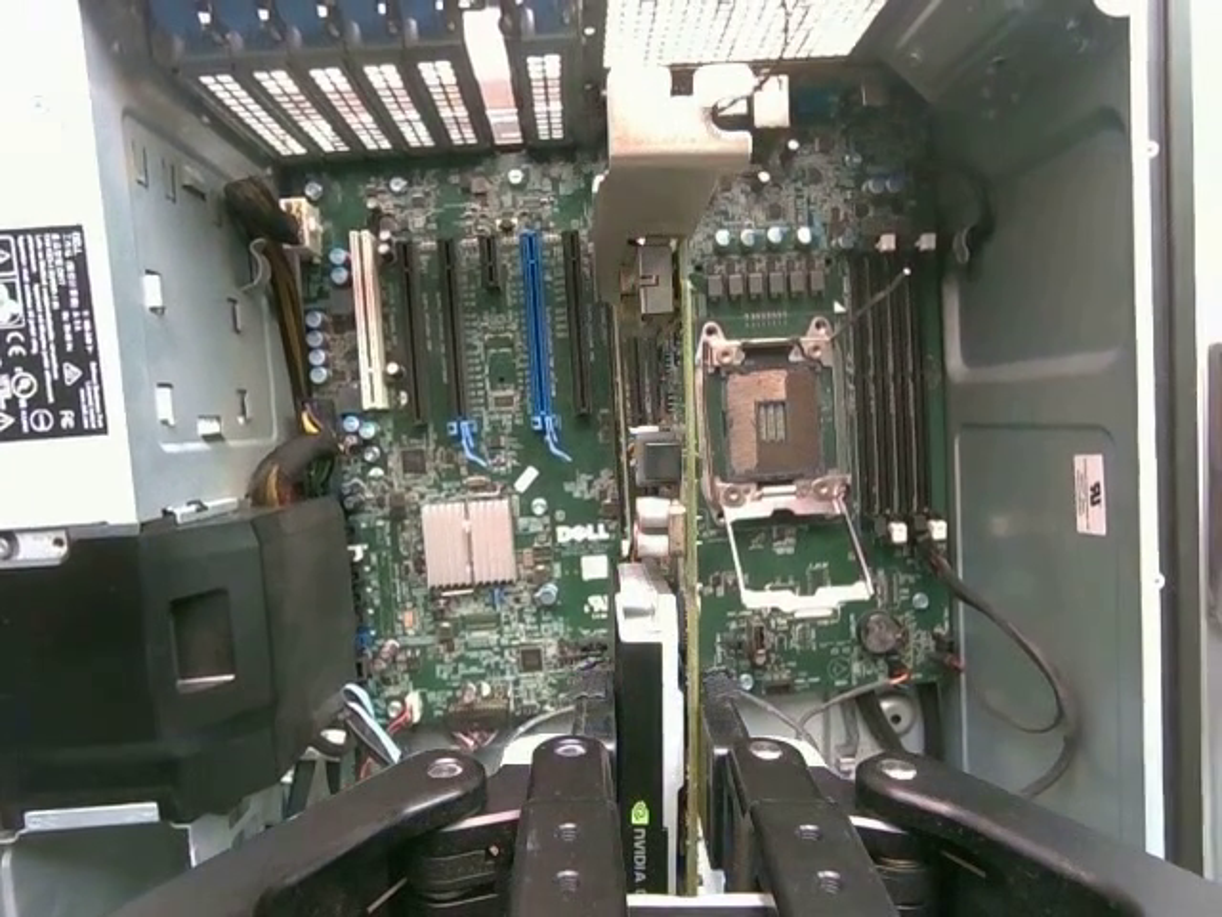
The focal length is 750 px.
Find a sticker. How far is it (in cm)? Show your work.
Position in the image: (48, 329)
Endpoints: (39, 230), (54, 438)
Apparent span = sqrt((54 - 39)^2 + (438 - 230)^2) = 209 px
Real span ≈ 6.4 cm
Depth = focal length * real span / apparent span = 750 * 6.4 / 209 = 23.0 cm
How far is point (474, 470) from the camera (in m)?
0.380
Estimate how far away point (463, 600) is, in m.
0.384
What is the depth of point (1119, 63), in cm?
24.7
